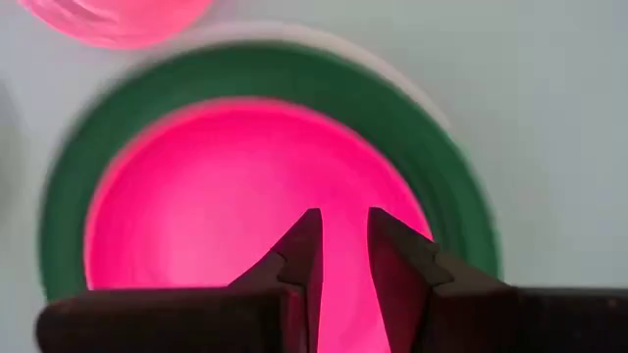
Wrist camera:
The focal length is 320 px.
> Q: distance between the spot at <404, 17> and the spot at <21, 60>?
A) 0.078 m B) 0.140 m C) 0.252 m D) 0.452 m
C) 0.252 m
> Would the spot at <587, 175> be more than 0.4 m from the camera in this shot?
A) No B) Yes
A) No
> The spot at <26, 318> vs the spot at <437, 177>, which is nearer the lens?
A) the spot at <437, 177> B) the spot at <26, 318>
A) the spot at <437, 177>
> is the spot at <21, 60> nearer to camera compared to the spot at <540, 203>
A) Yes B) No
B) No
> the spot at <404, 17> further than 0.1 m from cam
A) Yes B) No
A) Yes
